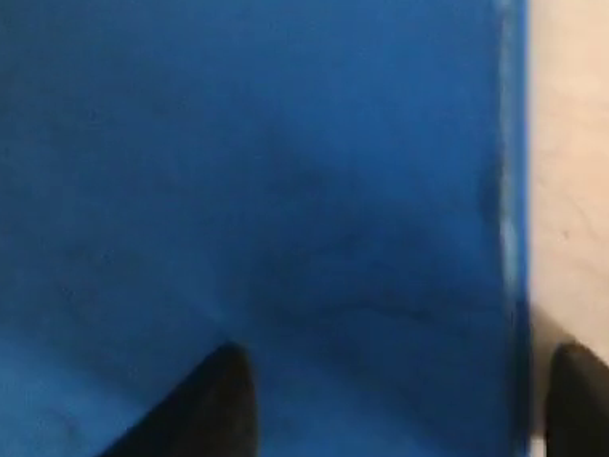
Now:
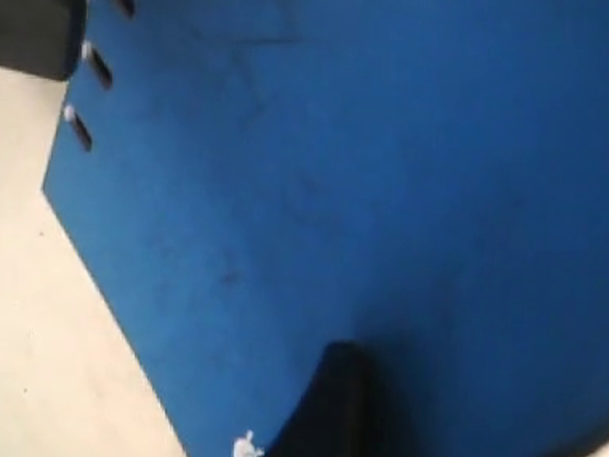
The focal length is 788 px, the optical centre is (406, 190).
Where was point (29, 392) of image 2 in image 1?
out of view
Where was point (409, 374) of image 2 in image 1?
on the gripper
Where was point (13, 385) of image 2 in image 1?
out of view
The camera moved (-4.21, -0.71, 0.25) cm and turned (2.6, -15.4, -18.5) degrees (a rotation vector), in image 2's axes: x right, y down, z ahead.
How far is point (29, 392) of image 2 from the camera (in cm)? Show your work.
Match in image 1: out of view, so can't triangulate
Depth by eye ≈ 26.1 cm
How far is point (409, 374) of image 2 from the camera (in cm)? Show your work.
Match in image 1: it moves with the camera, so can't triangulate
Depth by eye ≈ 9.3 cm
